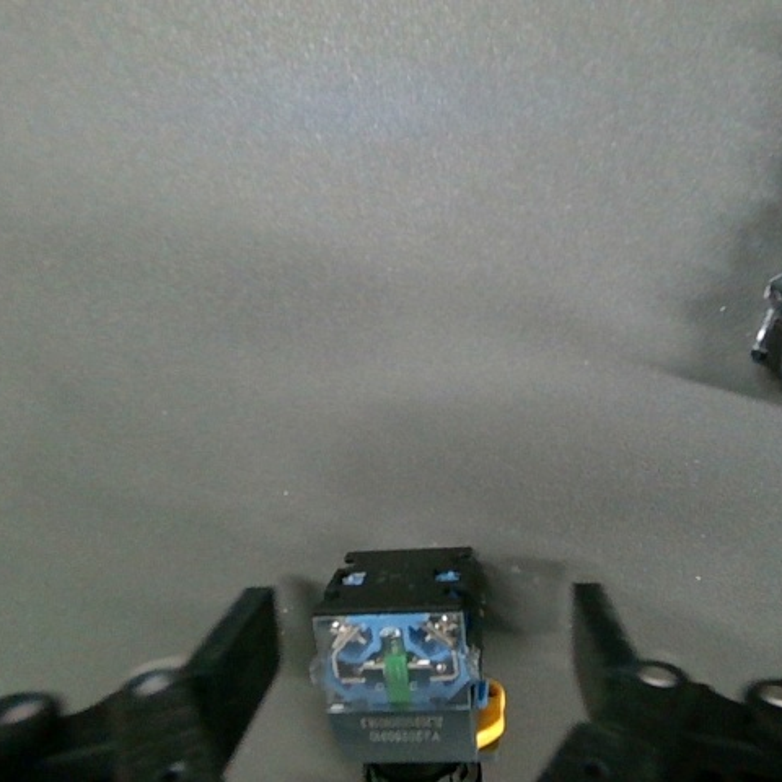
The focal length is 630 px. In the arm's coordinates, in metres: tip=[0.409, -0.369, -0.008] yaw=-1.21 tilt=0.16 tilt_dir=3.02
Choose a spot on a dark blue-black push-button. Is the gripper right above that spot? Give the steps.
Dark blue-black push-button: at (398, 660)
Spot straight below the gripper: (426, 636)
Gap right in the image: about -0.002 m
Gap up in the image: about 0.011 m, after correcting for the viewing angle (in raw pixels, the point is below the landing spot)
Image right, in the arm's axes = (cos(yaw), sin(yaw)) = (cos(-1.21), sin(-1.21)) = (0.353, -0.936)
Image up, in the arm's axes = (-sin(yaw), cos(yaw)) = (0.936, 0.353)
Move = gap right * image right + gap up * image up = -0.002 * (0.353, -0.936) + 0.011 * (0.936, 0.353) = (0.010, 0.006) m
Goal = tip + move = (0.409, -0.369) + (0.010, 0.006) = (0.419, -0.363) m
Length of the move = sqrt(0.010^2 + 0.006^2) = 0.012 m
Lined up (within 0.02 m)? 0.012 < 0.02, so yes
